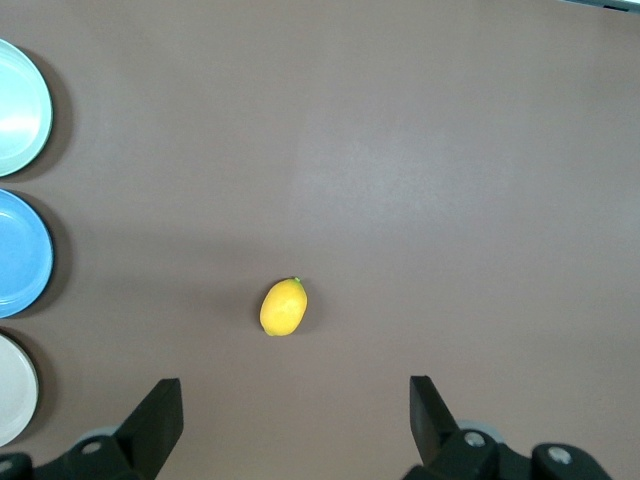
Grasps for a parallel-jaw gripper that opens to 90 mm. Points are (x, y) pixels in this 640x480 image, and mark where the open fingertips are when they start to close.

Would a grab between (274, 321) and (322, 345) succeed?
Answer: No

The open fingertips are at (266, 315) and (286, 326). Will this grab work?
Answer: No

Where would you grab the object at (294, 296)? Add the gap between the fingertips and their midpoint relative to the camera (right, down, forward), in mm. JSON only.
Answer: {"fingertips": [[259, 295], [307, 319]], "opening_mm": 78, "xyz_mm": [-57, 96, 560]}

